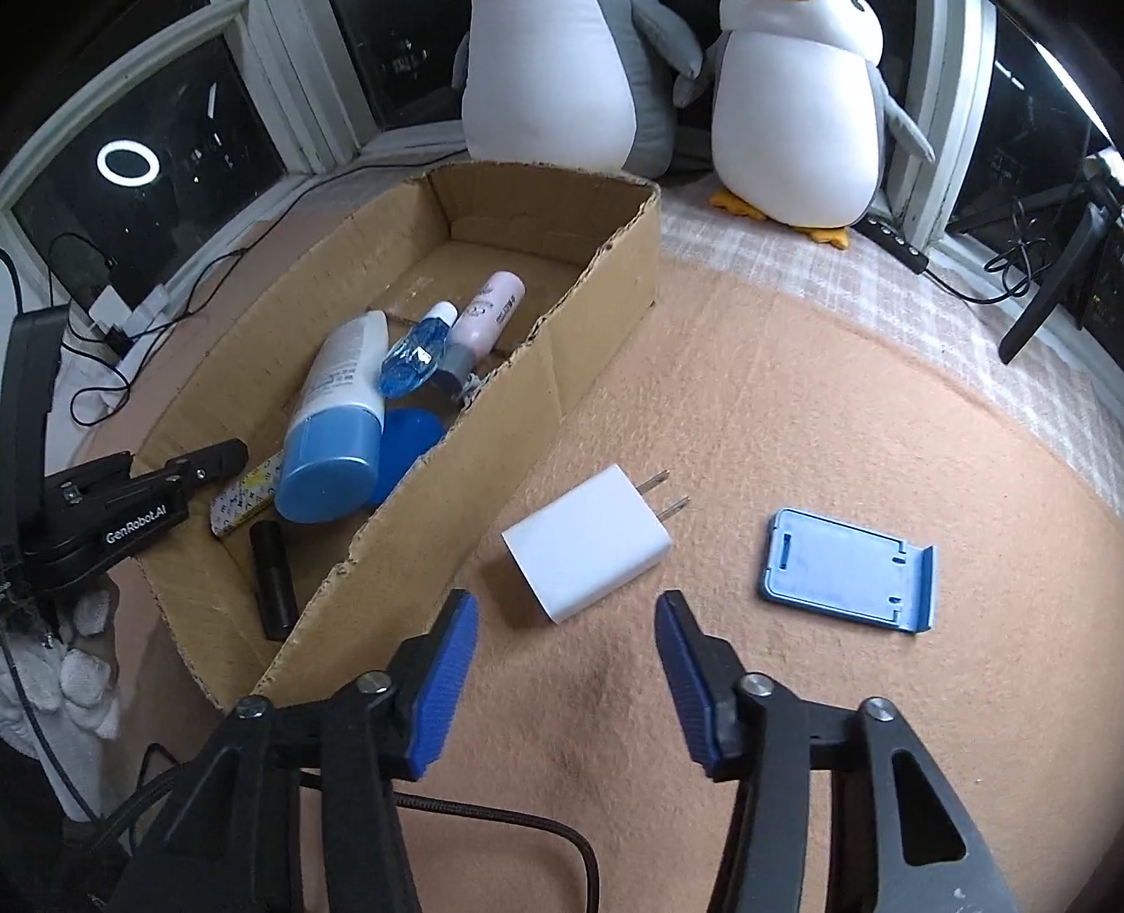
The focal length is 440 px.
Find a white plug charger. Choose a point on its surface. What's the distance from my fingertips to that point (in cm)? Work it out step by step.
Where the fingertips would meet: at (568, 607), depth ≈ 12.9 cm
White plug charger: at (586, 552), depth ≈ 13.7 cm
Forward = object depth − fingertip depth = 13.7 − 12.9 = 0.8 cm
Right of the fingertips ≈ 0.6 cm
Down from the fingertips ≈ -1.6 cm
Total distance = √(forward² + right² + down²) = √(0.8² + 0.6² + (-1.6)²) = 1.9 cm
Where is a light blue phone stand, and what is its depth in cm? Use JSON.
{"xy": [851, 569], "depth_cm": 13.7}
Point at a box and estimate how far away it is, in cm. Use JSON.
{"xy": [491, 436], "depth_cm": 12.9}
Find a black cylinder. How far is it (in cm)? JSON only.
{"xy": [275, 575], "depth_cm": 15.1}
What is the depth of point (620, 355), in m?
0.198
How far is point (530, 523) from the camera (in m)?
0.143
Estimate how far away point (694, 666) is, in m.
0.081
